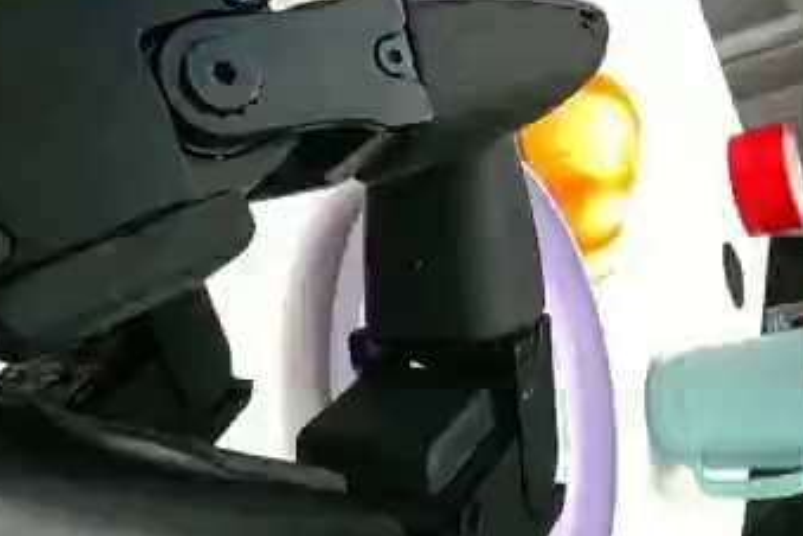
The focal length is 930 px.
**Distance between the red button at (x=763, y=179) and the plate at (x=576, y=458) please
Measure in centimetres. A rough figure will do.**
Approx. 46 centimetres

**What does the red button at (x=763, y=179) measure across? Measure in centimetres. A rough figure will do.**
Approx. 6 centimetres

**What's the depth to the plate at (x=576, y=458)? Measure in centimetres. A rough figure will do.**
Approx. 41 centimetres

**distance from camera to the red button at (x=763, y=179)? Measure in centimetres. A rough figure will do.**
Approx. 77 centimetres

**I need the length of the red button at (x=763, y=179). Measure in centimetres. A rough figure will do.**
Approx. 9 centimetres

